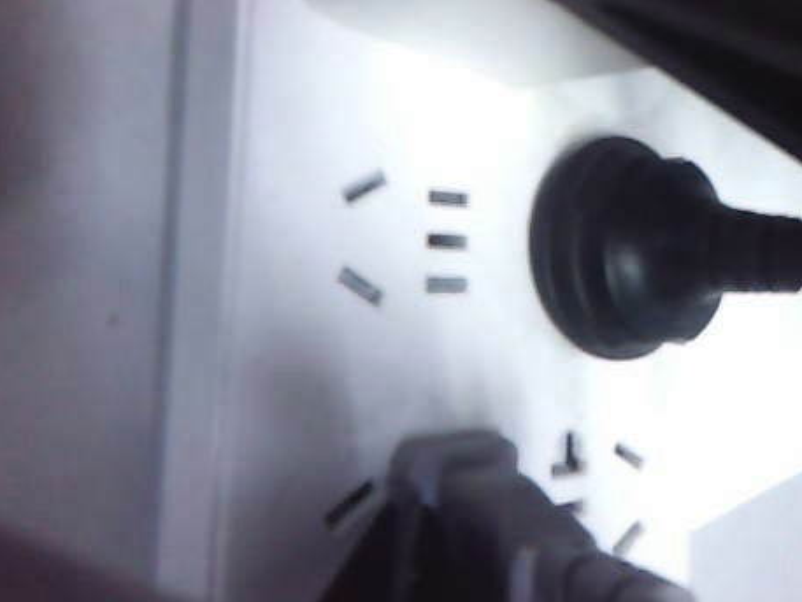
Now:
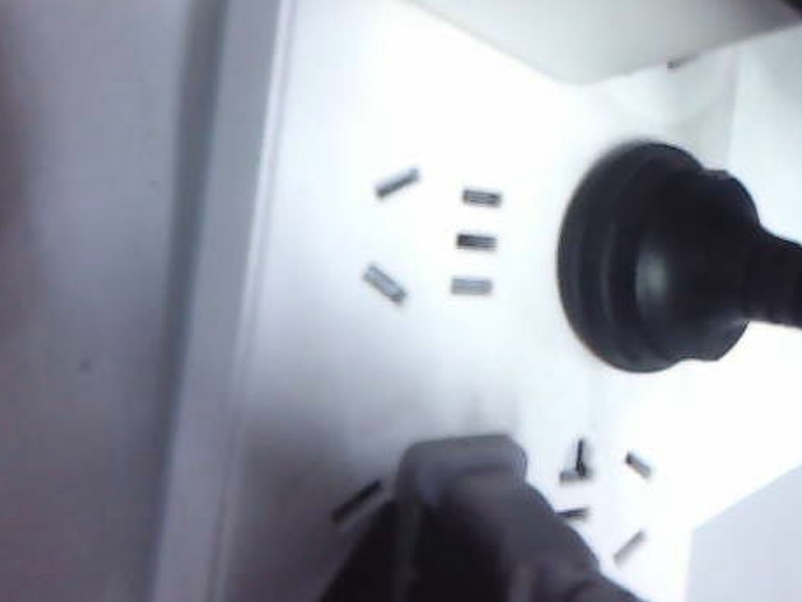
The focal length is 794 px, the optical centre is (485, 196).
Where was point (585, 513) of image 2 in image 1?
[580, 505]
